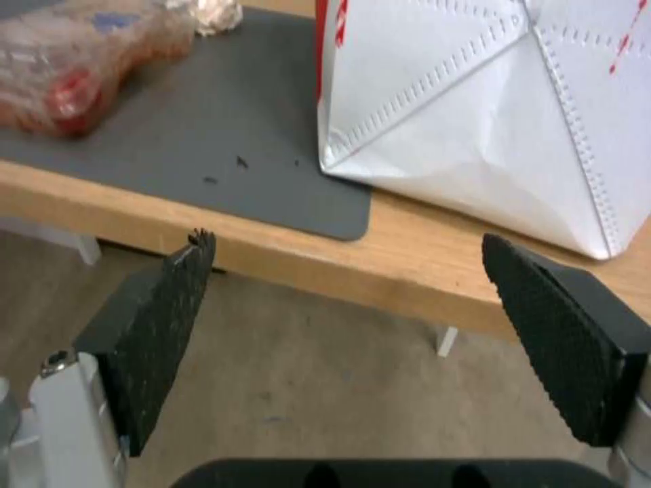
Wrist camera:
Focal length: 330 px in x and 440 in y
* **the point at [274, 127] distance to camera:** 12 inches
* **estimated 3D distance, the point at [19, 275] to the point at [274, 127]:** 51 inches
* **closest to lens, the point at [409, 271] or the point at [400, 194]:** the point at [409, 271]
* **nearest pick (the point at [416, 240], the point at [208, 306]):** the point at [416, 240]
